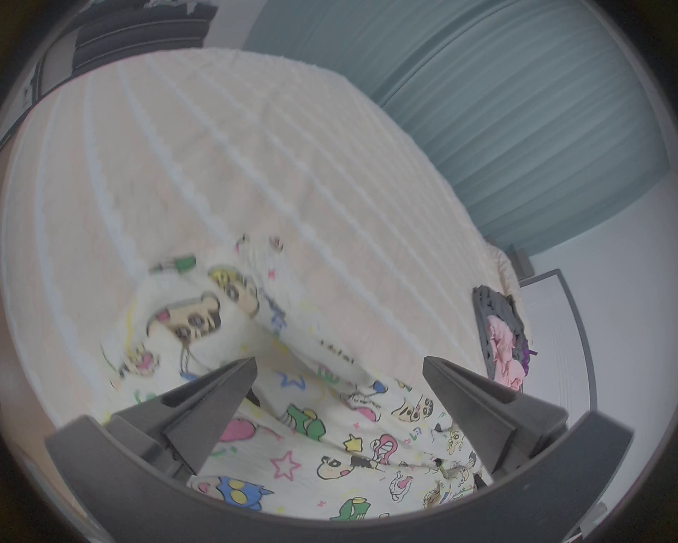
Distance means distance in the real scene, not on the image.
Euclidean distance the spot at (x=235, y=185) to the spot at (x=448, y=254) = 50.3 centimetres.
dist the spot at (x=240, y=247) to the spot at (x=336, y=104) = 59.8 centimetres.
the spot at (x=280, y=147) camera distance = 23.1 centimetres.
